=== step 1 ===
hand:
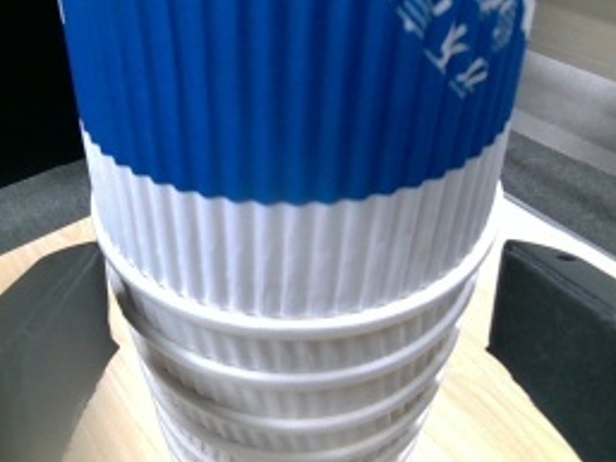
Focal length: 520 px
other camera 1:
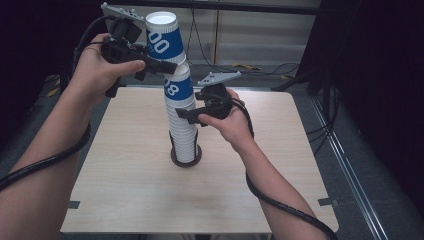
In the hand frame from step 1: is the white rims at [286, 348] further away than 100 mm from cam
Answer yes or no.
No
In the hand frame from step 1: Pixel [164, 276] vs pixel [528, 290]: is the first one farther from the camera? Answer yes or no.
No
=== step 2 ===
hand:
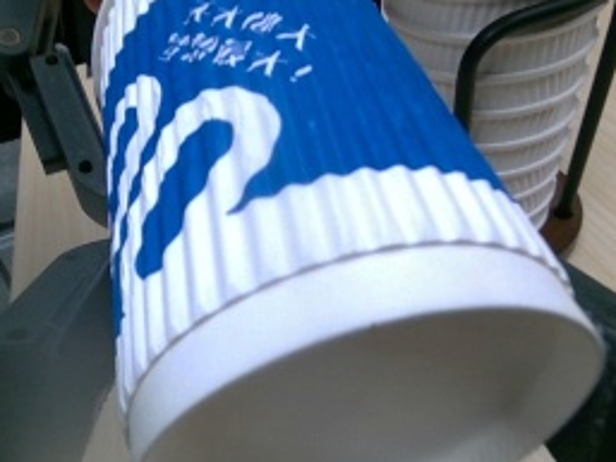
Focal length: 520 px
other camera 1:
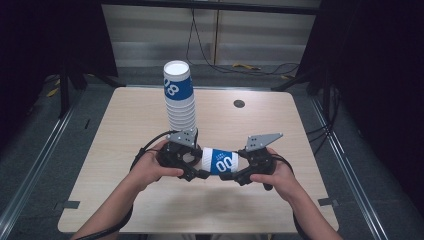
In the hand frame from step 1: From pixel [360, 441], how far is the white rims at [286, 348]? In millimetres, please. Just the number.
31
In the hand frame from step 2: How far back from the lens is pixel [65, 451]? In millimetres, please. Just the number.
67
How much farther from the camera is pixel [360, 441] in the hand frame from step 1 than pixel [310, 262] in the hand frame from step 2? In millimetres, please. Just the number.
24
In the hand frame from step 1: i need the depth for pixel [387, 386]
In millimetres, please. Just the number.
78
